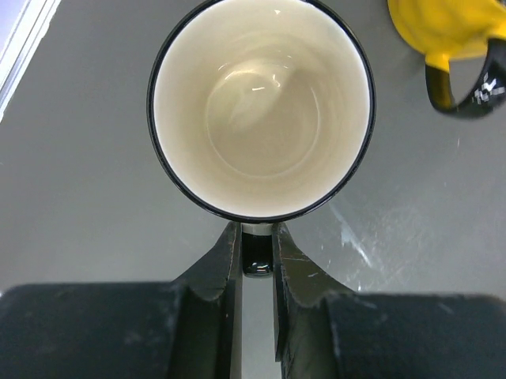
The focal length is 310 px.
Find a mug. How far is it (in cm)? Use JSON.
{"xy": [262, 103], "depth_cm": 12.9}
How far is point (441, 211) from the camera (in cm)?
20.8
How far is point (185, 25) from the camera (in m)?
0.110
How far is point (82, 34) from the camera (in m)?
0.202
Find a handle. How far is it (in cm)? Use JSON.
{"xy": [487, 95], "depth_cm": 12.9}
